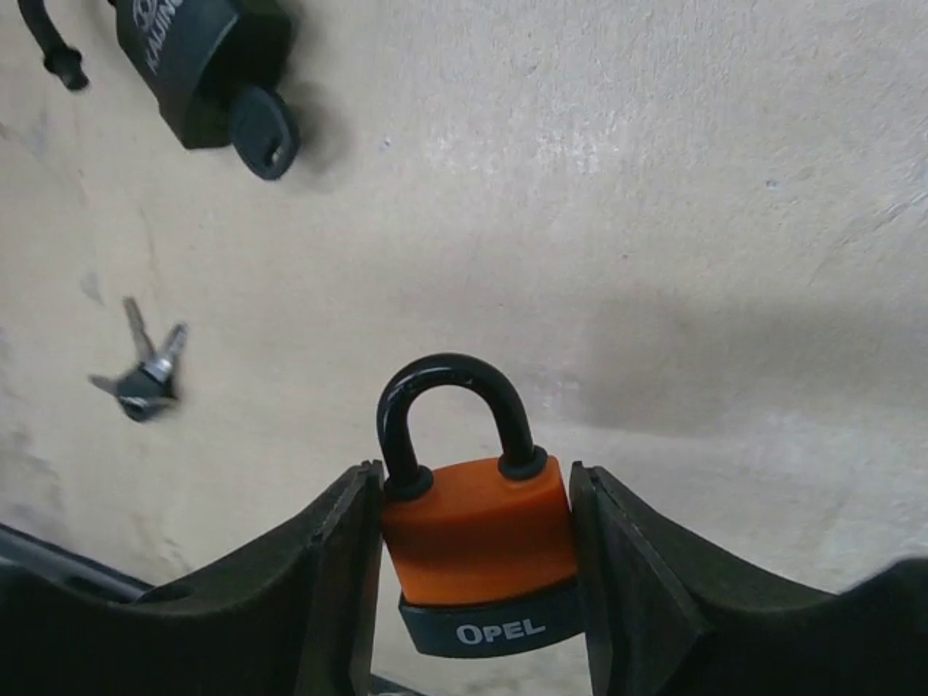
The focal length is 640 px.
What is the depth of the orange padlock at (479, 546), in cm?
13.5
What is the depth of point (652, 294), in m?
0.181
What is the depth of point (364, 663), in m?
0.115
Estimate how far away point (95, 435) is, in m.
0.342
